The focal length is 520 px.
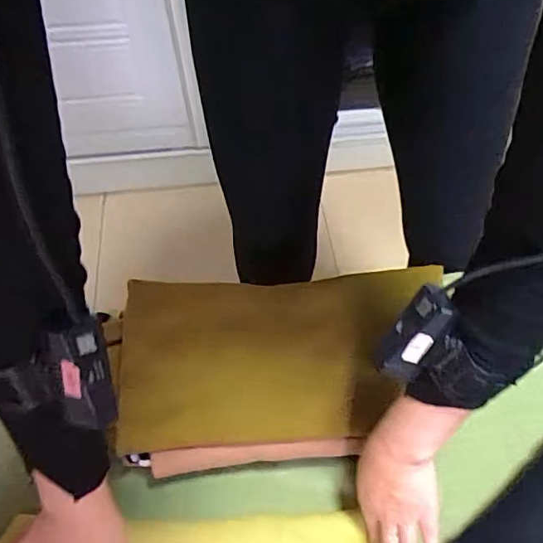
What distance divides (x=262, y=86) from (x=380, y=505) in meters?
0.49

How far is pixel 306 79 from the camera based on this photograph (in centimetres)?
67.2

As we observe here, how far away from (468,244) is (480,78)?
0.657ft

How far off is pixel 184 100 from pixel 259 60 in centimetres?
86.1

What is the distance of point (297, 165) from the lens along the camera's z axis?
700 millimetres

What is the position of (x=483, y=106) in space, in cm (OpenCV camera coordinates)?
(25.4, -19.0, 65.1)

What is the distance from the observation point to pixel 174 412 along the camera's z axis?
1.622 feet

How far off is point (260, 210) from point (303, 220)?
6.0cm

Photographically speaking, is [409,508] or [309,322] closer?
[409,508]

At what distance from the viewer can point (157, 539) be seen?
0.46m

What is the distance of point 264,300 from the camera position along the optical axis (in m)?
0.57

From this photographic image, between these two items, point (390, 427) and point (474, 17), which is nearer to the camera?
point (390, 427)

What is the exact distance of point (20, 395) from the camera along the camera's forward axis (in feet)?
1.15

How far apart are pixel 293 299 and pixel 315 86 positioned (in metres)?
0.27

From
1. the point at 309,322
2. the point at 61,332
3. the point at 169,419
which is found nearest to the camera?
the point at 61,332

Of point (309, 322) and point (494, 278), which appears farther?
point (309, 322)

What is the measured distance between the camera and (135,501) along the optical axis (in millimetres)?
526

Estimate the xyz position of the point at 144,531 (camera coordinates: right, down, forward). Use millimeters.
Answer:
(-121, 248, 469)

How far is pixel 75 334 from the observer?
331 mm

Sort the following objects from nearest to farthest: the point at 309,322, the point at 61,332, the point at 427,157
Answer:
the point at 61,332 < the point at 309,322 < the point at 427,157

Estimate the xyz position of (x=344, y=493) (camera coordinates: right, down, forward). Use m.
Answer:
(0.079, 0.240, 0.526)

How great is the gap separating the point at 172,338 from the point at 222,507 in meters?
0.19

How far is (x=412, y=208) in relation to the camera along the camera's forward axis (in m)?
0.75
